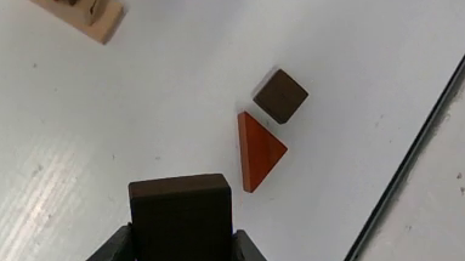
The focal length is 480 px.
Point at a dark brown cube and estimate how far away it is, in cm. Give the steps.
Location: (181, 214)
Endpoints: (132, 234), (231, 223)
Size in the image = √((231 - 132)² + (234 - 223)²) = 100 px
Actual size ≈ 2.9 cm
Distance = focal length × actual size / size in the image = 480 × 2.9 / 100 = 13.9 cm
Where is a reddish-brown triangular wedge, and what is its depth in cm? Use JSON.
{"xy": [261, 149], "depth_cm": 34.1}
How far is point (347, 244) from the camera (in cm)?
37.9
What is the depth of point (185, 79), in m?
0.360
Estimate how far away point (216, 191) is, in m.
0.138
